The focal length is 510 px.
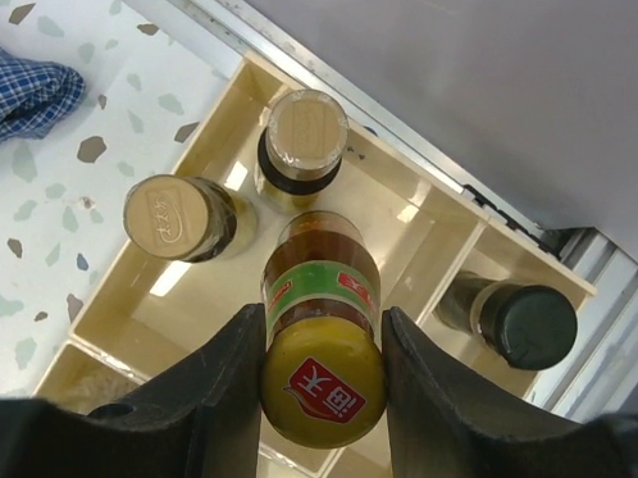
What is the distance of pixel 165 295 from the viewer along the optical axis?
0.319 metres

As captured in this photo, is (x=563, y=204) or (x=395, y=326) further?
(x=563, y=204)

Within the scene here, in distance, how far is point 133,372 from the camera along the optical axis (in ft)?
0.825

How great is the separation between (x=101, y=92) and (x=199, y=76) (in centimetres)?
6.1

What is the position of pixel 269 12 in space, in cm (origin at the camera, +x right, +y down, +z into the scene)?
(-3.4, -15.6, 35.2)

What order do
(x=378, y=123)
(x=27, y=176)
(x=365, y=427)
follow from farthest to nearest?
(x=378, y=123), (x=27, y=176), (x=365, y=427)

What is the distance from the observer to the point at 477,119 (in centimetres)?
30.2

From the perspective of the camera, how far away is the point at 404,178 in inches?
11.14

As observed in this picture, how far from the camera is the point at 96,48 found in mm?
316

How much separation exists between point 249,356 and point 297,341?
0.047ft

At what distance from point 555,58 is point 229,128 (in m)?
0.176

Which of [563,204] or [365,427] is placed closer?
[365,427]

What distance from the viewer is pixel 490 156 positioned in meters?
0.342

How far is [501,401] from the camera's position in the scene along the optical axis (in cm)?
7.8

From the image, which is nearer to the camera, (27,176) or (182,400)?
(182,400)

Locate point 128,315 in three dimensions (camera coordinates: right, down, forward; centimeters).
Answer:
(-11.8, 4.8, 31.2)

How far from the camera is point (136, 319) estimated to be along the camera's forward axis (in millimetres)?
317

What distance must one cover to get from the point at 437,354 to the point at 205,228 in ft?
0.303

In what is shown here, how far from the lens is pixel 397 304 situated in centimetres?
30.8

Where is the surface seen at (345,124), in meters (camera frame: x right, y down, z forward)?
(0.009, -0.039, 0.173)

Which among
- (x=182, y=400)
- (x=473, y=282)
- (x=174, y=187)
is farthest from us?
(x=473, y=282)

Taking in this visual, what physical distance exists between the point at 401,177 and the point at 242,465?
0.211 meters

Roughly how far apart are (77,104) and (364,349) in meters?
0.262
